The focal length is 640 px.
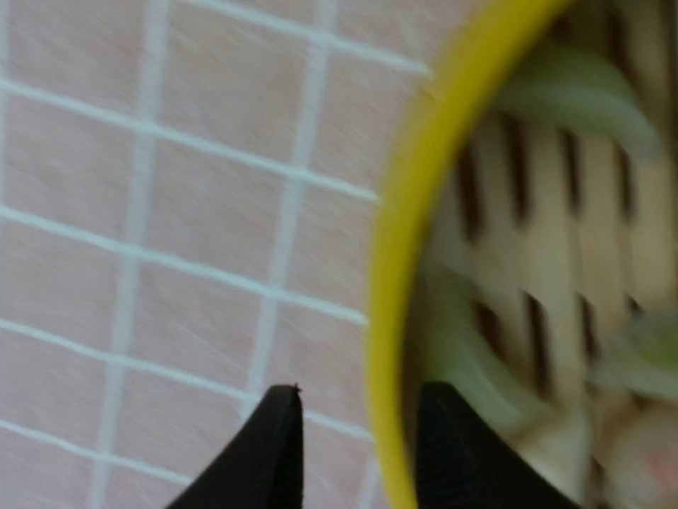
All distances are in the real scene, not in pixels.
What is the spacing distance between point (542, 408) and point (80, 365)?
6.18 inches

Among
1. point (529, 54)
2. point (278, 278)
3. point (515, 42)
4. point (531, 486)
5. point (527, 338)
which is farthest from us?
point (278, 278)

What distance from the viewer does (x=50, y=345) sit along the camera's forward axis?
22.6cm

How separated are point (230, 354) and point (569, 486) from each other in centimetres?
11.5

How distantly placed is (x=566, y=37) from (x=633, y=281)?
6.9cm

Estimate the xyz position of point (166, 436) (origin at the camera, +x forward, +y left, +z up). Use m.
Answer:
(0.233, 0.063, -0.067)

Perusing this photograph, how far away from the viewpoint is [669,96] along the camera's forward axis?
170 mm

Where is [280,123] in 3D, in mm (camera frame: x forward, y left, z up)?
(199, 18, 41)

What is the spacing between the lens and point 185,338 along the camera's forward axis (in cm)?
22.2

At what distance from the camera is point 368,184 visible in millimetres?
203

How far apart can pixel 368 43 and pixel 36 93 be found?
10.4 cm

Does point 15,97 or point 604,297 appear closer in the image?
point 604,297

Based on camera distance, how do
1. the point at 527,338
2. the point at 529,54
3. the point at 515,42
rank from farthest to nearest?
the point at 527,338
the point at 529,54
the point at 515,42

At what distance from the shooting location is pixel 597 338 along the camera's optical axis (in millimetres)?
183

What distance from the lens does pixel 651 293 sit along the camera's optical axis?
180mm

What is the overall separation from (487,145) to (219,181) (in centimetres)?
8.5

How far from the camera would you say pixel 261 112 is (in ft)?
0.651

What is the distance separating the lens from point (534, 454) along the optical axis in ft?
0.596

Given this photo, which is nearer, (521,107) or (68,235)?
(521,107)

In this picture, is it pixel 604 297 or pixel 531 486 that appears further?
pixel 604 297

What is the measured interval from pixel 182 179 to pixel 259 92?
3.8 centimetres

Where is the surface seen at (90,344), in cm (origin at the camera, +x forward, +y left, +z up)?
(22.5, 8.8, -3.2)

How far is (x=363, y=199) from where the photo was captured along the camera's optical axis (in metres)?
0.204
